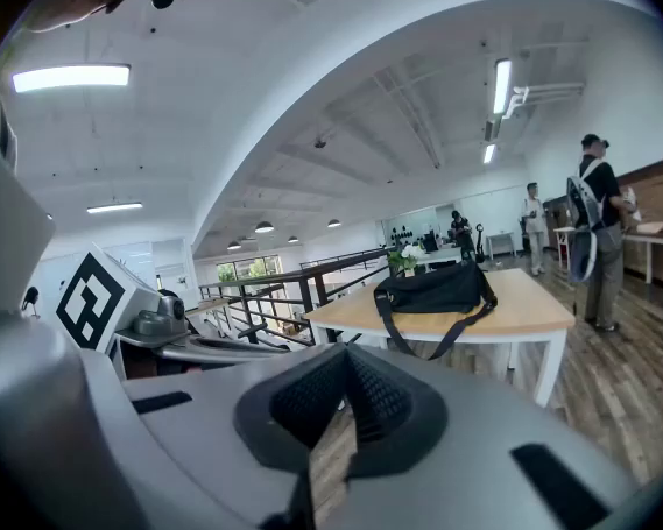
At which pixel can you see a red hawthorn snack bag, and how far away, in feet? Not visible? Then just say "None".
None
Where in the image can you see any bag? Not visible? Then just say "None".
(x=436, y=290)
